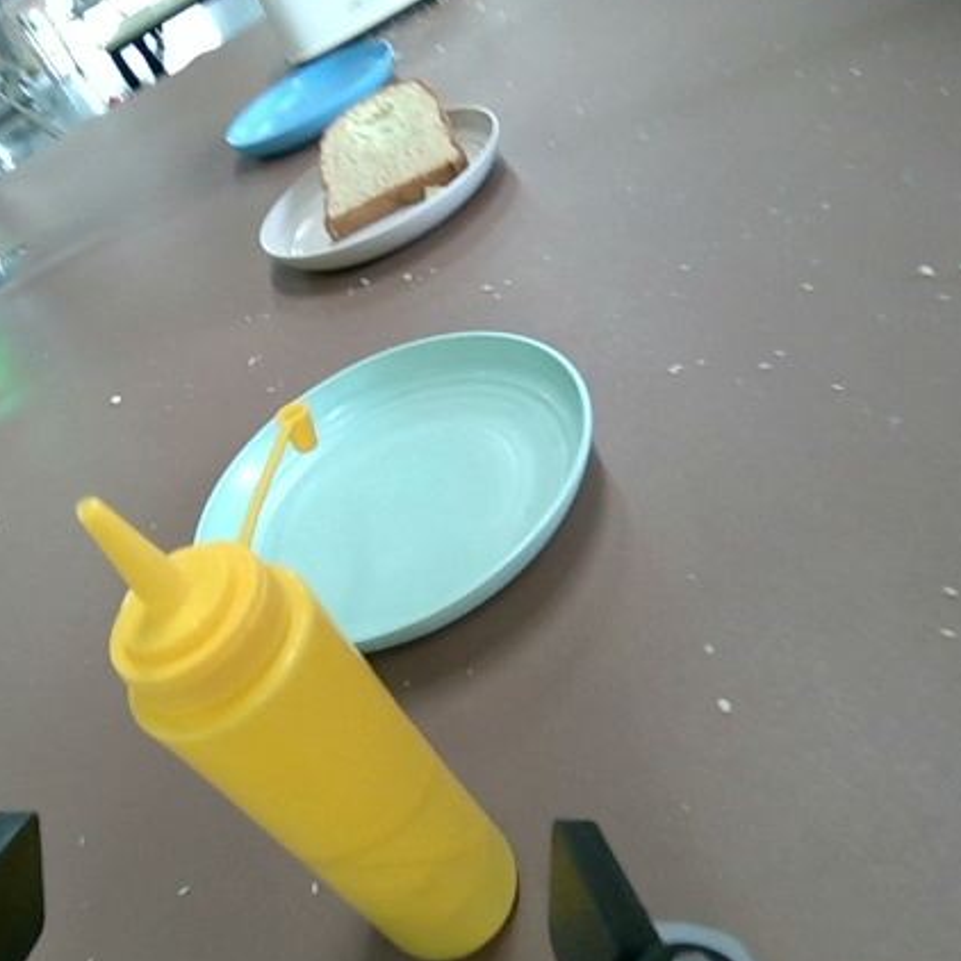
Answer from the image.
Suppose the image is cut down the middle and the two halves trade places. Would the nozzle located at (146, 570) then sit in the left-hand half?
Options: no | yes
no

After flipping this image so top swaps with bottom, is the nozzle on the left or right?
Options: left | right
left

